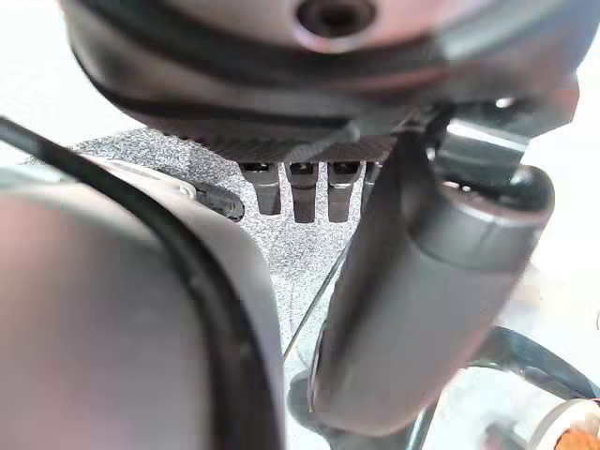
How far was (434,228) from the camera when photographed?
2.13 inches

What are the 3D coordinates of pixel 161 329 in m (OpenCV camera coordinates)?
(-0.034, 0.021, 0.065)

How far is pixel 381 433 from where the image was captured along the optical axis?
10.9 centimetres

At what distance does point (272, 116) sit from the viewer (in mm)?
60

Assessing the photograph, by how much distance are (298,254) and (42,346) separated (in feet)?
1.979

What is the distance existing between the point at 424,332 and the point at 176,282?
0.064m

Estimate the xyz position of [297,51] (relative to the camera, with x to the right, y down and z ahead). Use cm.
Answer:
(-0.2, -3.0, 4.6)

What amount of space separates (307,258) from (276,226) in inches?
4.36

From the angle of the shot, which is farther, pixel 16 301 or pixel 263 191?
pixel 263 191

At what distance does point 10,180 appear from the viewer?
110 millimetres

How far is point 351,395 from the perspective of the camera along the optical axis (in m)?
0.098

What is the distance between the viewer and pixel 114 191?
8.9cm

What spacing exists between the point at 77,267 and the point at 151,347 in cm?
3.2

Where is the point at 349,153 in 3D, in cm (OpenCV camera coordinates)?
(1.0, -2.3, 7.6)

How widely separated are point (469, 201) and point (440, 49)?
1.00 inches

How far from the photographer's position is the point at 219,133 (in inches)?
2.69

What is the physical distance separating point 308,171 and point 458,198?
0.296ft

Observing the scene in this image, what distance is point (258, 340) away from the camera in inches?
2.96

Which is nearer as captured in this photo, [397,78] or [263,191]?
[397,78]

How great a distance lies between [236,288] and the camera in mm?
79

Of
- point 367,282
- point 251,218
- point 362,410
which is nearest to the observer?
point 367,282

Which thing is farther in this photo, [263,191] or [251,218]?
[251,218]

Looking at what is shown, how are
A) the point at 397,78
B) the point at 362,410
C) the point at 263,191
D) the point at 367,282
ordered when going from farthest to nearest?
1. the point at 263,191
2. the point at 362,410
3. the point at 367,282
4. the point at 397,78
